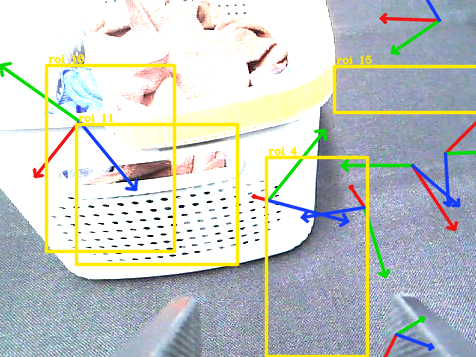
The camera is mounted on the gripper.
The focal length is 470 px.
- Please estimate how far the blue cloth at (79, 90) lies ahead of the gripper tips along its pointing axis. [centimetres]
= 38.9
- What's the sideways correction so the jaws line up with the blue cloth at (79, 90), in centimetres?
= left: 20.8
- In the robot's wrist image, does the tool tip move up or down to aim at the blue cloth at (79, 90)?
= up
